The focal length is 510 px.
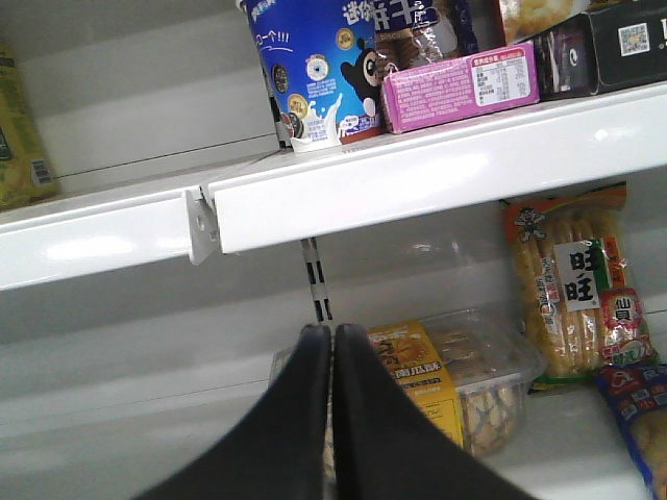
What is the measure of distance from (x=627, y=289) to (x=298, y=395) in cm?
55.3

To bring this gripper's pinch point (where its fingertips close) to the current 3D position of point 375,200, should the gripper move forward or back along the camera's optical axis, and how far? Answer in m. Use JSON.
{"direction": "forward", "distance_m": 0.099}

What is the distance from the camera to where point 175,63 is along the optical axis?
574mm

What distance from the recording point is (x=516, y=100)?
0.302 meters

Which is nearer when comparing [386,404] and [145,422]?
[386,404]

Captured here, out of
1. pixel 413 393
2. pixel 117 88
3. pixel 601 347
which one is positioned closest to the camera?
pixel 413 393

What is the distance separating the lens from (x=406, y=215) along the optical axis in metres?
0.220

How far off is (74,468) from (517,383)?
1.642ft

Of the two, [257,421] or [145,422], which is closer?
[257,421]

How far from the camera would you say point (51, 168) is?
59.8cm

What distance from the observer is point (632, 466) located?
0.418 m

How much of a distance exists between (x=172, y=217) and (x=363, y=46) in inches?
6.92

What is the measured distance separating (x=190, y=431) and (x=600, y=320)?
1.569 feet

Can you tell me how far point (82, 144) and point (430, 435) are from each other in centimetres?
61.9

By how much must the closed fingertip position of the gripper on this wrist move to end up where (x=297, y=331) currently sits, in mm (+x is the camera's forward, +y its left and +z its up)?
(524, 43, -93)

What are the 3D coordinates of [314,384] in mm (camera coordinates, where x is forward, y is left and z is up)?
(88, 3, -26)

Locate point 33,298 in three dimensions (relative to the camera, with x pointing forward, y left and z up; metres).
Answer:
(0.667, 0.382, -0.083)

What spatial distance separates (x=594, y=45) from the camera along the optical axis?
24.4 cm

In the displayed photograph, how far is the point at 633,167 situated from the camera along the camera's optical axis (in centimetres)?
21.3

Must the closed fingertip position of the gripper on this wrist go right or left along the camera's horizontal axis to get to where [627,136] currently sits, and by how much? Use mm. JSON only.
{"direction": "right", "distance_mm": 120}

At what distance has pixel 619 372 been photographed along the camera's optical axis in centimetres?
50.0

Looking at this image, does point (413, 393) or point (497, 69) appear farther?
point (413, 393)

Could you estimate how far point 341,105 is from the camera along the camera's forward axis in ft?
1.112

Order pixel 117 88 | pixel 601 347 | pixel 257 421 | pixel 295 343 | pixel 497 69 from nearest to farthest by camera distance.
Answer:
pixel 257 421 → pixel 497 69 → pixel 601 347 → pixel 117 88 → pixel 295 343

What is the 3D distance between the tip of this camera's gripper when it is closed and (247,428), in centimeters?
4.7

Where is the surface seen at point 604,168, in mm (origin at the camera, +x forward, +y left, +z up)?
(214, -112, 27)

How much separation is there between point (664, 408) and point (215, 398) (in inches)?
19.48
